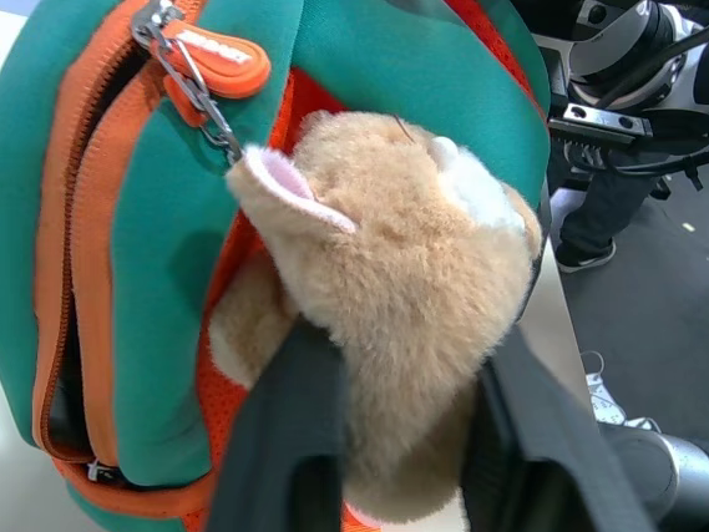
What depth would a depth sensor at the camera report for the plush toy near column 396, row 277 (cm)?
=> 7 cm.
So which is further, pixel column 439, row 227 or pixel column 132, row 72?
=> Pixel column 132, row 72.
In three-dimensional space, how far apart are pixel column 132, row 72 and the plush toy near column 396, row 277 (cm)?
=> 7 cm.
